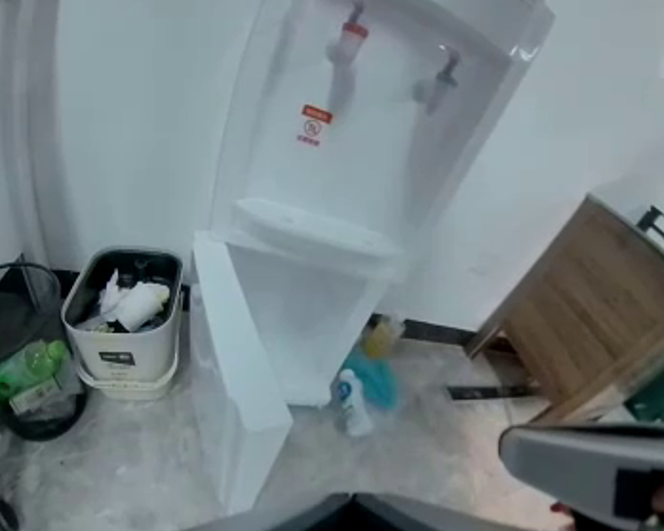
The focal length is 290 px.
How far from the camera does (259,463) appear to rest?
209 millimetres

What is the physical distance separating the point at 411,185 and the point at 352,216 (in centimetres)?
9.0

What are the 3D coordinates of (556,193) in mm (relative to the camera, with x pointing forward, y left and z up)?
(744, -646, 251)

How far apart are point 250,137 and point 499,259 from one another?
2.705ft

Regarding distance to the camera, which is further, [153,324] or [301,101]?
[153,324]

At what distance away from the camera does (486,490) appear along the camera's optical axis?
569mm

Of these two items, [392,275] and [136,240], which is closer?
[392,275]

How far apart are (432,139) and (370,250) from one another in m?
0.16

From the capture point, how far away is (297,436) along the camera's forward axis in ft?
1.81

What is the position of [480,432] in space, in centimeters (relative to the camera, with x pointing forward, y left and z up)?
(73.9, -48.3, -50.8)

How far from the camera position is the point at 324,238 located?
36.4 centimetres

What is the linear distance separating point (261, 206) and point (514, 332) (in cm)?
94.3

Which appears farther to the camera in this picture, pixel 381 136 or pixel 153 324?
pixel 153 324

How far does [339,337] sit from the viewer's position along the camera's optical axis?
546mm

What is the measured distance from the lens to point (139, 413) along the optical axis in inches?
18.46

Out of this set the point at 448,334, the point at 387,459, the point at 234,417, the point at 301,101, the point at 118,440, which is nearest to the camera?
the point at 234,417

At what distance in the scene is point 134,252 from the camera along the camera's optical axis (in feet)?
1.87

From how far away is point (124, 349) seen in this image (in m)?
0.40

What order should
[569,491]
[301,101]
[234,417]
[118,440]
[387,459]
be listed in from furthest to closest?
[387,459], [118,440], [301,101], [234,417], [569,491]

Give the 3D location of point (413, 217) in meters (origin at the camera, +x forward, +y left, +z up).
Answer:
(0.410, -0.114, 0.070)

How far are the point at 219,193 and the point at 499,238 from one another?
0.78m

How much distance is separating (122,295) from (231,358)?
1.341 feet

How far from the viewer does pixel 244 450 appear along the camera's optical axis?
0.618ft
